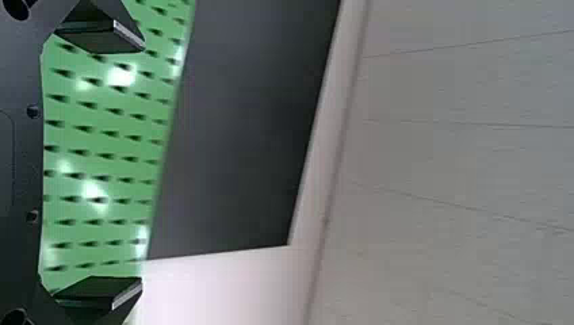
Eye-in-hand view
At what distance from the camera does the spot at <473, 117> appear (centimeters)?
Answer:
Depth: 103.1 cm.
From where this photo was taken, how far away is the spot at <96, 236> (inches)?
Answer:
It's 25.4 in away.
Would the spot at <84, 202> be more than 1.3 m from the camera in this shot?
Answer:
No
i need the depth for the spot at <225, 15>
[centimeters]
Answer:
The depth is 85.1 cm.
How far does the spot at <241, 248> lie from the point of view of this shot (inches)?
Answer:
It's 41.1 in away.
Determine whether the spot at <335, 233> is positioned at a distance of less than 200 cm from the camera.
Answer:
Yes
